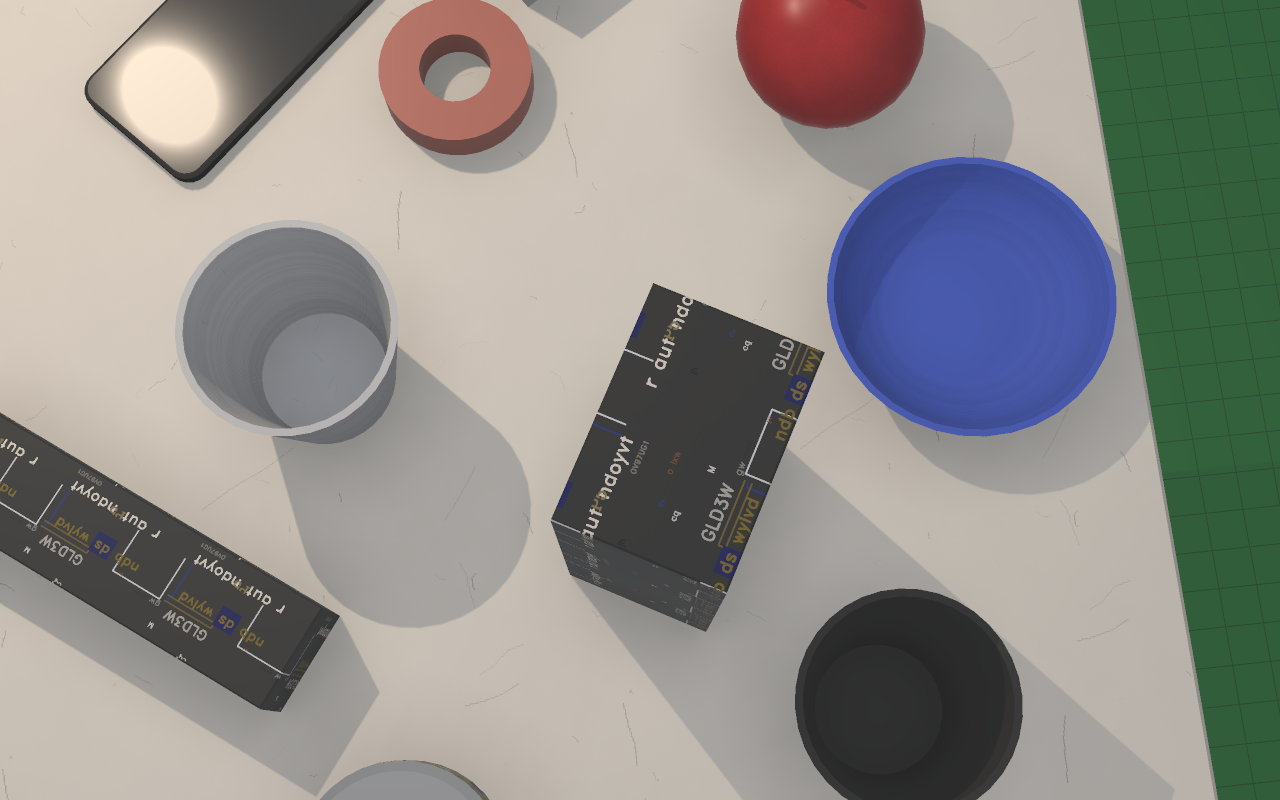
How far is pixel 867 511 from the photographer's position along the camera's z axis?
28.63 inches

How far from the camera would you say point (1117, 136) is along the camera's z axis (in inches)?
65.14

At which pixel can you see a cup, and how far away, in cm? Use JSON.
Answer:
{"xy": [290, 333], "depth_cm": 73.9}

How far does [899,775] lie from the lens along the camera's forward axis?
0.69 meters

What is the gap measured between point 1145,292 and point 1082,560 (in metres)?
0.96

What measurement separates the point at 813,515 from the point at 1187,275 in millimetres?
1021

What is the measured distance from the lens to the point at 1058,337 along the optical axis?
28.88 inches

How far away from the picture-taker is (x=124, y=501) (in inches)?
27.03

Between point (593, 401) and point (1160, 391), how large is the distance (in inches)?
39.62

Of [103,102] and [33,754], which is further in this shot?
[103,102]

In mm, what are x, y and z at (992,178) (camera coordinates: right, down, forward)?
(155, -97, 735)

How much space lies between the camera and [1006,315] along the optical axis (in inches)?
29.19

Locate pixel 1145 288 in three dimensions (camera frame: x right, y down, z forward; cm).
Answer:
(48.9, -10.8, 162.2)

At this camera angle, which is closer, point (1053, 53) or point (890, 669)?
point (890, 669)

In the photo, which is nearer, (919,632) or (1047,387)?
(919,632)

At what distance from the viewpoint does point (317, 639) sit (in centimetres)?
70.0

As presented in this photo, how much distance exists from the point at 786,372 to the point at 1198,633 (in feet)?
3.65

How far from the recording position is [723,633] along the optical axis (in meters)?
0.72
